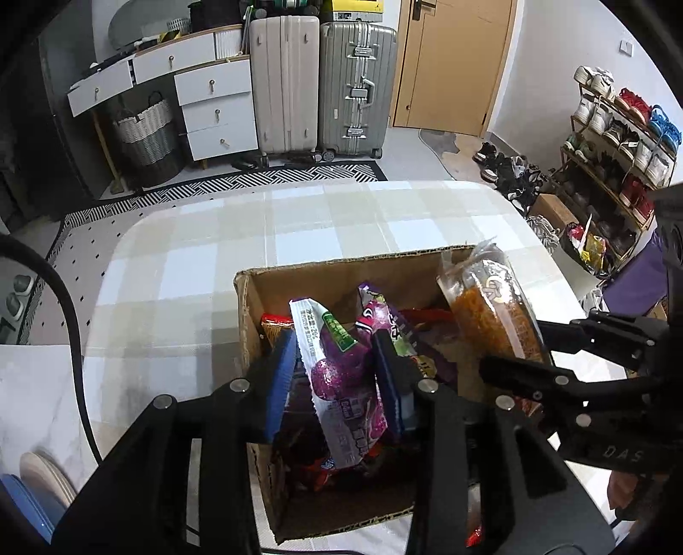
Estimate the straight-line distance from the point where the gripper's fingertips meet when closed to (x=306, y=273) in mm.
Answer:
55

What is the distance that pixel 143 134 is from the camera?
3.030 ft

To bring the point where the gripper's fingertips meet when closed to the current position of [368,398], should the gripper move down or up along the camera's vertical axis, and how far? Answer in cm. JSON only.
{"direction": "down", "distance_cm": 2.6}

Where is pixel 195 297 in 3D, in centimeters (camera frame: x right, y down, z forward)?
(-16.1, 3.4, 27.1)

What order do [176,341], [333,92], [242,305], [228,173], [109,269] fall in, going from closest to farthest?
[242,305]
[176,341]
[109,269]
[333,92]
[228,173]

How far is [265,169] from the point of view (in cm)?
126.2

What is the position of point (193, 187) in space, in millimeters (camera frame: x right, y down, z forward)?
(-744, -421, 1186)

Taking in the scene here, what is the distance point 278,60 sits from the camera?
0.859 meters

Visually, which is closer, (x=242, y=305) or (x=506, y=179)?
(x=242, y=305)

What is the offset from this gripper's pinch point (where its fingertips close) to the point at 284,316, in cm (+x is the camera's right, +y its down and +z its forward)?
(-3.8, 0.1, 6.2)

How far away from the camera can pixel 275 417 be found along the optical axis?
7.3cm

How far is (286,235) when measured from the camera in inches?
13.19

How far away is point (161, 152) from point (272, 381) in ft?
4.980

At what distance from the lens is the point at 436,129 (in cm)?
192.9

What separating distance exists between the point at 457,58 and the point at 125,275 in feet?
7.694

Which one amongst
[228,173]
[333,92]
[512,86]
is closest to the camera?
[333,92]

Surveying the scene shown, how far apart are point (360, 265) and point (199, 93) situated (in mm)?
1229

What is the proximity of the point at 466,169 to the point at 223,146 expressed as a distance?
1499 millimetres

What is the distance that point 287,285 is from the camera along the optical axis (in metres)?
0.175

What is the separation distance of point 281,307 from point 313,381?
0.268 feet

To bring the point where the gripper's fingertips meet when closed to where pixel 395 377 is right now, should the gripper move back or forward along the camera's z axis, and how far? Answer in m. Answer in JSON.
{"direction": "back", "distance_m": 0.047}

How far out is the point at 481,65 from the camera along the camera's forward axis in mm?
1433

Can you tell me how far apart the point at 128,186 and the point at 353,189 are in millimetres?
1534

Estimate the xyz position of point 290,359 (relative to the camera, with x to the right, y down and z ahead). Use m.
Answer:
(-0.019, 0.038, 0.105)

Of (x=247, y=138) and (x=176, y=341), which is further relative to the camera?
(x=247, y=138)

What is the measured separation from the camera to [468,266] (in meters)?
0.154

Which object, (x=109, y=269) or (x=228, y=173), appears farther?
(x=228, y=173)
